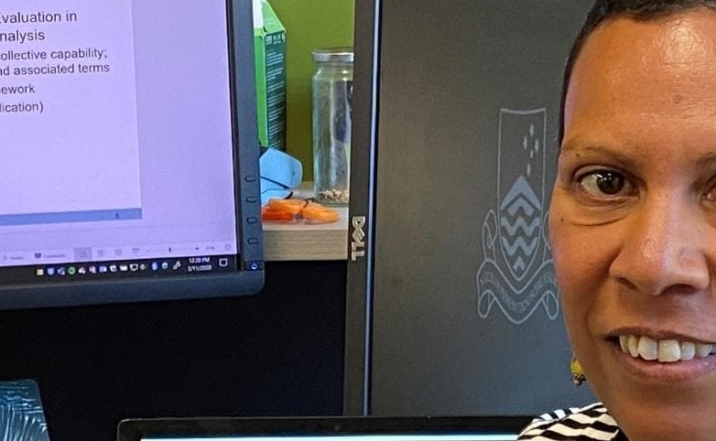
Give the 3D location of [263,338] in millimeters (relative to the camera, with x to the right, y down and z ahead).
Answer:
(-102, 127, 1796)

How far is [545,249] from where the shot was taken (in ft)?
4.68

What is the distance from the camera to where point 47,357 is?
182cm

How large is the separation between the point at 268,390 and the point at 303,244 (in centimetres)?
31

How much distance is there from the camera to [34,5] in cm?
147

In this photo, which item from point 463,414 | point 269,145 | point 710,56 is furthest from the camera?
point 269,145

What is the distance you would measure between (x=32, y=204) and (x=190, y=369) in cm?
39

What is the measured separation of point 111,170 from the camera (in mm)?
1488

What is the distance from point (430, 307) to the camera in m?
1.44

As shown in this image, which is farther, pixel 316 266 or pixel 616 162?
pixel 316 266

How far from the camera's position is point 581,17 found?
4.61ft

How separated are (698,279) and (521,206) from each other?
0.63 m

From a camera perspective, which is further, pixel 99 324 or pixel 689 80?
pixel 99 324

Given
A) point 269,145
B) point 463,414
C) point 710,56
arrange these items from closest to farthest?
point 710,56, point 463,414, point 269,145

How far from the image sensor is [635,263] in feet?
2.66

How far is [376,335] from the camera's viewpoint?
4.73 feet

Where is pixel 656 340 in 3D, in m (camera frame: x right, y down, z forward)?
(0.15, 0.06, 0.82)

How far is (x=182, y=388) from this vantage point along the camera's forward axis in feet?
5.94

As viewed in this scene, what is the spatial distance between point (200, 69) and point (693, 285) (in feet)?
2.56

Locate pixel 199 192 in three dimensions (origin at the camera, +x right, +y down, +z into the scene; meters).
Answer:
(-0.14, -0.03, 1.51)

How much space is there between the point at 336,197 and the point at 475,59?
11.8 inches

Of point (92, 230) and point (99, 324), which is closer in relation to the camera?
point (92, 230)

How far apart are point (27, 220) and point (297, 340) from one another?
410 mm
